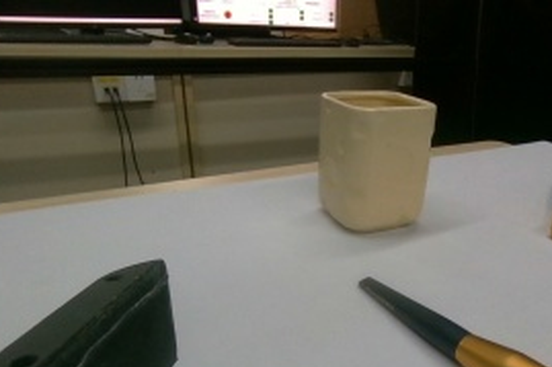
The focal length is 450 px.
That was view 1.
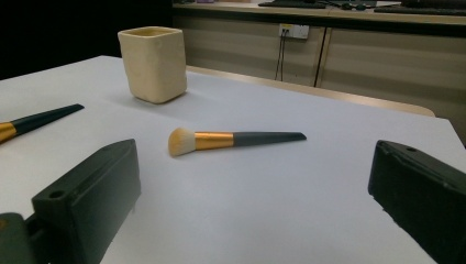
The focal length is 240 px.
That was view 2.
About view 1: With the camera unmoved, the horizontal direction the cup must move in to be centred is left.
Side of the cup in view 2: left.
